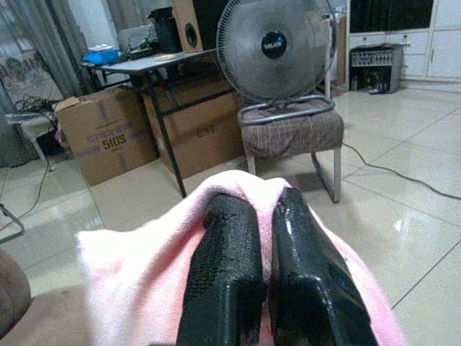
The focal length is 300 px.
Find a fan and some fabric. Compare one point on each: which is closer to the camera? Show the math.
Fan: at (272, 45), depth ≈ 109.6 cm
Fabric: at (137, 269), depth ≈ 9.6 cm
Comparison: 9.6 < 109.6
Closer: fabric
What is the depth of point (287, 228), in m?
0.069
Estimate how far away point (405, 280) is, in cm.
95.4
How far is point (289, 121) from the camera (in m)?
1.160
